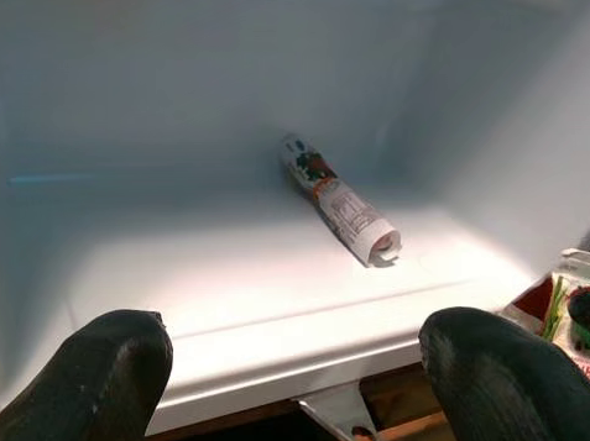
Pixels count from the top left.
What's the tube at (342, 203)'s width? Use a full sentence.
=> Measured across, the tube at (342, 203) comes to 0.032 m.
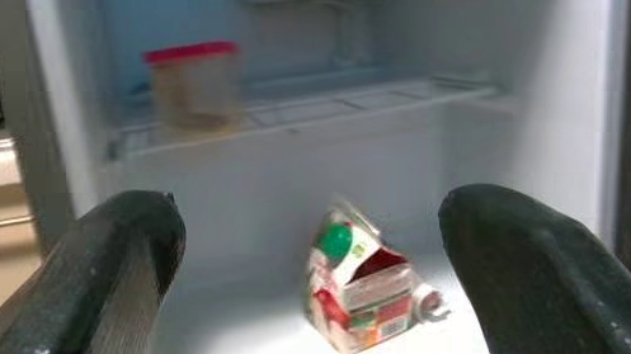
What's the carton at (359, 284)'s width? Use a full sentence.
=> Measured across, the carton at (359, 284) comes to 0.110 m.
